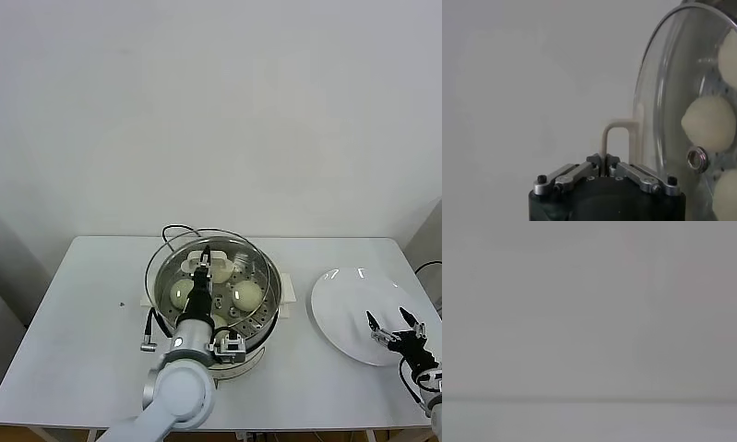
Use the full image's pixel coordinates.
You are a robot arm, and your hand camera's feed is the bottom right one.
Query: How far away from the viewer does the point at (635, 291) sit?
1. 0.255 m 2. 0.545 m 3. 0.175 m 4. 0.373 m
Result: 2
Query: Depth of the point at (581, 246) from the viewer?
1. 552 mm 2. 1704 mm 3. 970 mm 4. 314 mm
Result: 1
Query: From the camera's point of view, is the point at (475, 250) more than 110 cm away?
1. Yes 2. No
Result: 2
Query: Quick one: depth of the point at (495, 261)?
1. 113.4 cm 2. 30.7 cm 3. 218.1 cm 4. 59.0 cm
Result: 4
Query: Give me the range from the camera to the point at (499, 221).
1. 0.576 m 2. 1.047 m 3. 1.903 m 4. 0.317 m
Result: 1
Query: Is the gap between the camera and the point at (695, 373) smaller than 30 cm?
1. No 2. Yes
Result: 1
